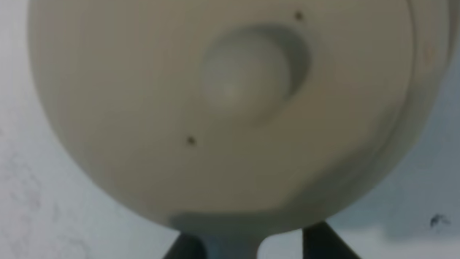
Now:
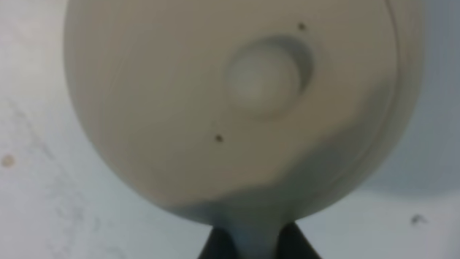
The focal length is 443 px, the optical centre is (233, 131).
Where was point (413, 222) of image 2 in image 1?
[432, 222]
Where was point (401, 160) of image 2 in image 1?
[418, 147]
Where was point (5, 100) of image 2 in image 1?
out of view
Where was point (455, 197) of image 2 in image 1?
out of view
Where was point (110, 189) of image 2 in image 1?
[68, 173]
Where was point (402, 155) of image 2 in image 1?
[421, 141]
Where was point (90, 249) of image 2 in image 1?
[49, 241]
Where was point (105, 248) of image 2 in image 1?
[65, 240]
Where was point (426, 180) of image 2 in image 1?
[449, 172]
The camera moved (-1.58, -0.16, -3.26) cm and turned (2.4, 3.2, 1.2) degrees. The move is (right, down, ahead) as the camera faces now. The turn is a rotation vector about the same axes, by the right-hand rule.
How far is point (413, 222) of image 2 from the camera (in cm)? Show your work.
Match in image 1: (432, 222)
Lens distortion: small
Without the rotation = (432, 222) rotated by (-2.4, -3.2, -1.2) degrees = (407, 235)
Parallax in y = 235 - 222 = 13 px
Pixels from centre = 235 - 131 = 104 px
Depth = (focal length * move down - pixels from centre * move ahead) / parallax = (443 * (-0.16) - 104 * (-3.26)) / 13 = (-70.88 - (-339.04)) / 13 = 268.16 / 13 = 20.6 cm
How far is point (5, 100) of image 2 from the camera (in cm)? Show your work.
Match in image 1: out of view, so can't triangulate
Depth by eye ≈ 17.5 cm
